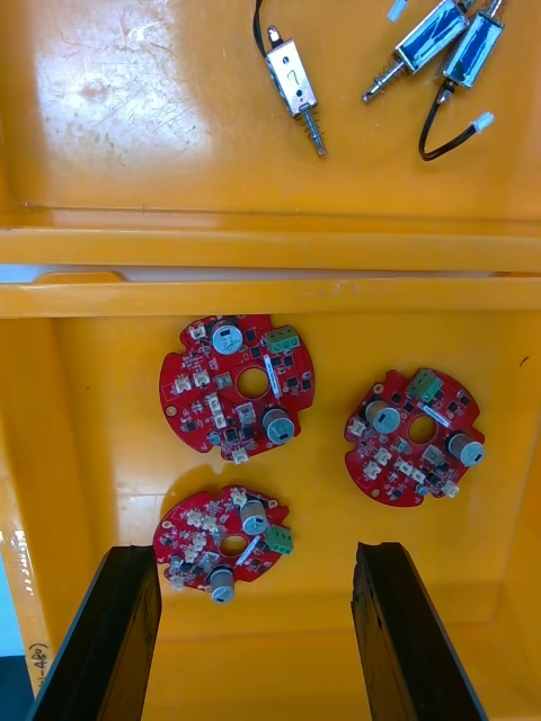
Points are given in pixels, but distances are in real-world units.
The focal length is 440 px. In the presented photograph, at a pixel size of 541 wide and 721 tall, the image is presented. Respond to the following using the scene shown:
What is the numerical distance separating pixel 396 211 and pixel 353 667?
0.313m

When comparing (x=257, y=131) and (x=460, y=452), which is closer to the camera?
(x=257, y=131)

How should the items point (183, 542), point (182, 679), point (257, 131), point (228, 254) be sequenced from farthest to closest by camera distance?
point (182, 679) > point (183, 542) > point (257, 131) > point (228, 254)

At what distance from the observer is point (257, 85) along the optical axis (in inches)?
8.55

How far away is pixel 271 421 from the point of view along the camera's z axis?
253 millimetres

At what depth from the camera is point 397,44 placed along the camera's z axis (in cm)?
21.4

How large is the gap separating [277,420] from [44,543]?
14.2 cm

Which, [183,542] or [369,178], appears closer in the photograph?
[369,178]

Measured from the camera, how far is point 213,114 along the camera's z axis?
0.220 m

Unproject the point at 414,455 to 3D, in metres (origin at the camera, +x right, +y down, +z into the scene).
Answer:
(0.097, 0.067, 0.278)

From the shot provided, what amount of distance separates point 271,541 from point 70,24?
306 mm

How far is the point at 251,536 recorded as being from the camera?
0.966ft

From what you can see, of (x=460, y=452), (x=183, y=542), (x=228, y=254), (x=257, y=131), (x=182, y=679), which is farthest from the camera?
(x=182, y=679)

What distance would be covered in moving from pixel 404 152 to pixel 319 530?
243mm

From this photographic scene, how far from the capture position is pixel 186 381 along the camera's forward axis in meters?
0.245

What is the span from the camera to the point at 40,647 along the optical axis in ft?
0.786

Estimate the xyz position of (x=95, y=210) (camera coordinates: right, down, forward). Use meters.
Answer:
(-0.087, -0.074, 0.232)

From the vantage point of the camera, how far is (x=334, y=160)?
0.757 feet

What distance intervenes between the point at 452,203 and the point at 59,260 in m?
0.202

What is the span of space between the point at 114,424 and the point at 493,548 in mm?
284

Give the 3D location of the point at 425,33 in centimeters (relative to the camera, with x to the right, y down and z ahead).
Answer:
(7.6, -14.6, 20.2)

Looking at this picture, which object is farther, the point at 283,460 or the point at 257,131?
the point at 283,460

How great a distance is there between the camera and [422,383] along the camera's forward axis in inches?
10.35
